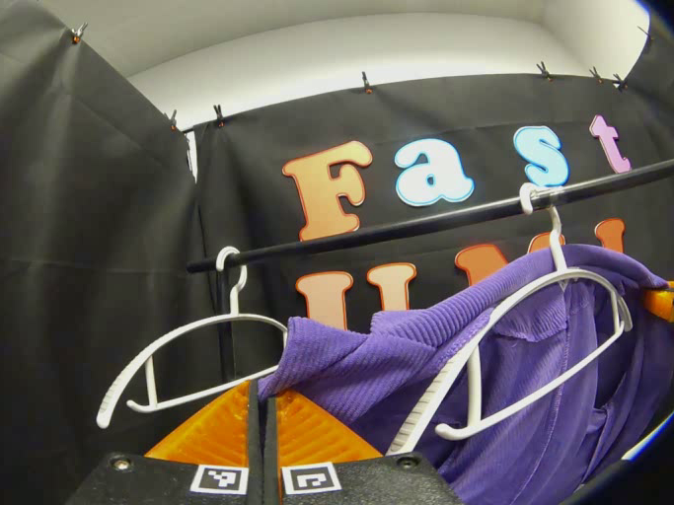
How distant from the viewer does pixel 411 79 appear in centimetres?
94.1

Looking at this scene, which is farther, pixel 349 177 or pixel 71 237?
pixel 349 177

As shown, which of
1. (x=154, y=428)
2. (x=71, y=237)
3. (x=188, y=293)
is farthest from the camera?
(x=188, y=293)

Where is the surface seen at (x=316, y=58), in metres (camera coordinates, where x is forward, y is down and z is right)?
(1.842, -1.542, -0.063)

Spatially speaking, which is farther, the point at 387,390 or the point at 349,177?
the point at 349,177

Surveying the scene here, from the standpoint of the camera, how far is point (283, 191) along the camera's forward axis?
0.896 m

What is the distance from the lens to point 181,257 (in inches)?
29.58

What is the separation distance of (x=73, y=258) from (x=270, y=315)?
22.55 inches

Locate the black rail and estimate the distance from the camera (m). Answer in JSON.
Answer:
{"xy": [423, 223], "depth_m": 0.297}

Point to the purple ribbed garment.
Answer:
(521, 366)

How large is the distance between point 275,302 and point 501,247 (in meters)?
0.662

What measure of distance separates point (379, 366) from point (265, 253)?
0.242 metres

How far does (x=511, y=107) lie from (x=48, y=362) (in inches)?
56.16

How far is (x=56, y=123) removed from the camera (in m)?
0.362

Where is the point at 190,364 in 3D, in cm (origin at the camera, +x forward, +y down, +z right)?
(68.3, 32.8, -34.7)

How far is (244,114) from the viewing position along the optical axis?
0.965 metres

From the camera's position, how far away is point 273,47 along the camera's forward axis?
185.9cm

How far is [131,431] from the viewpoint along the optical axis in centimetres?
42.0

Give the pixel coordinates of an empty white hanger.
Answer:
[195,357]

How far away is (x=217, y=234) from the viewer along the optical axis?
898 millimetres
